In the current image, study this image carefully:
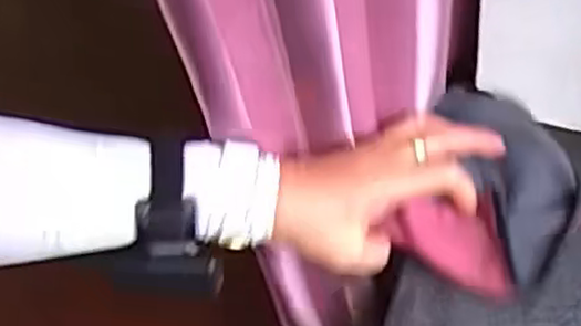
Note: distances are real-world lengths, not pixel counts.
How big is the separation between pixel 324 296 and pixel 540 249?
0.165 m

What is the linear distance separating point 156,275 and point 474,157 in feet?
0.713

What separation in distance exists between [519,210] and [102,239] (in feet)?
0.859

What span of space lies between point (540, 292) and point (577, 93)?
0.481ft

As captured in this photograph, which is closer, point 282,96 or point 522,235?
point 282,96

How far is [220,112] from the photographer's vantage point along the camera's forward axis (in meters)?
0.481

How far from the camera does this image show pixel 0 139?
0.482 meters

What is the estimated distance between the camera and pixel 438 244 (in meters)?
0.529

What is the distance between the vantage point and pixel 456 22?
2.009 feet

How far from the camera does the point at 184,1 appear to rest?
1.292 feet

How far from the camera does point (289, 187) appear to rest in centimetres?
51.1

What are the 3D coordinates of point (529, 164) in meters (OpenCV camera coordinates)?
(0.157, 0.001, 0.548)

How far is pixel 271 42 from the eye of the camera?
43.7 cm

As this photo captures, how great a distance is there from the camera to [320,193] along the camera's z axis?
0.507 metres

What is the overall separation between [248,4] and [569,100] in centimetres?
27.7

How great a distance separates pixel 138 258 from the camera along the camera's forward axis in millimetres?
514

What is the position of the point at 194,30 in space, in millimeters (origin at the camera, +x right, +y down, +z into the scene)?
(-48, -66, 412)

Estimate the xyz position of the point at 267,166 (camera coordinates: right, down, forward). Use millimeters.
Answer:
(-14, 2, 517)

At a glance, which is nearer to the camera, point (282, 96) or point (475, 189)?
point (282, 96)

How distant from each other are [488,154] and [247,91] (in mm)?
177
